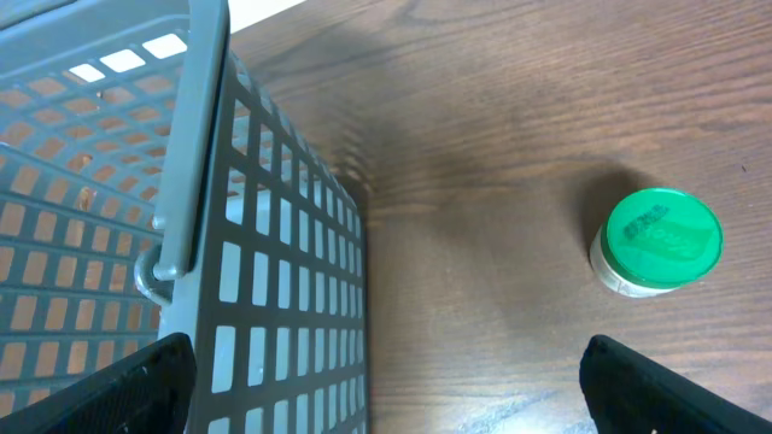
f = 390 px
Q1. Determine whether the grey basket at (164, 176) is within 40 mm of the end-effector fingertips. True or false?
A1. false

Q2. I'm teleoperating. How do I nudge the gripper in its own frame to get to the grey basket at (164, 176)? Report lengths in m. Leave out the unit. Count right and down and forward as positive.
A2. -0.076, -0.026, 0.055

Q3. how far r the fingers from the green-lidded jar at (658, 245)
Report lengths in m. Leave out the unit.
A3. 0.232

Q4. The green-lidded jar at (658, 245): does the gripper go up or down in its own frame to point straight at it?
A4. down

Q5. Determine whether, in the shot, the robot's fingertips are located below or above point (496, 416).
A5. above

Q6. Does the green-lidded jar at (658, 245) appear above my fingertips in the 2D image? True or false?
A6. true

